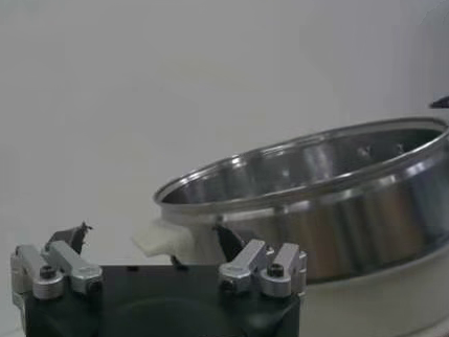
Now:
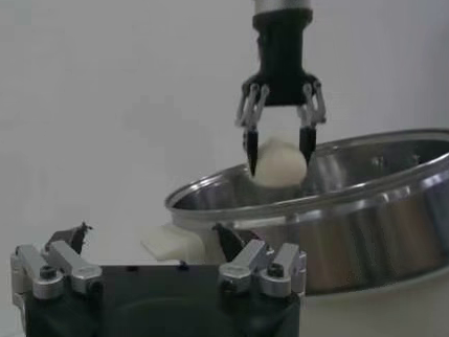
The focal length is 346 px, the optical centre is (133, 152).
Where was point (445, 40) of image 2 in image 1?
[427, 30]
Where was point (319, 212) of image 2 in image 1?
[307, 203]
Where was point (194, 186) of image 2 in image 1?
[183, 180]
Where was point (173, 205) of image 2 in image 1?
[162, 200]
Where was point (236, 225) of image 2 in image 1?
[224, 218]
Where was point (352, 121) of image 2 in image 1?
[338, 112]
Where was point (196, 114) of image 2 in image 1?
[184, 108]
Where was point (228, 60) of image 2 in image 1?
[216, 53]
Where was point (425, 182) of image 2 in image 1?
[409, 170]
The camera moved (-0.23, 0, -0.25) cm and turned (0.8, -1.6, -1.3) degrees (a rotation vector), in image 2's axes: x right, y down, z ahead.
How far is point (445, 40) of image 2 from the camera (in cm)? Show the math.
In image 1: (427, 30)
Lens distortion: small
Corrected for the turn = (427, 30) rotated by (-0.8, 1.6, 1.3) degrees = (445, 39)
Parallax in y = 39 - 40 = -1 px, too small to triangulate
Depth by eye ≈ 73.1 cm
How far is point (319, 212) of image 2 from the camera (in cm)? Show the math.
In image 1: (307, 203)
Lens distortion: small
Corrected for the turn = (307, 203) rotated by (-0.8, 1.6, 1.3) degrees = (318, 213)
Parallax in x = 318 - 319 = -1 px, too small to triangulate
Depth by eye ≈ 25.4 cm
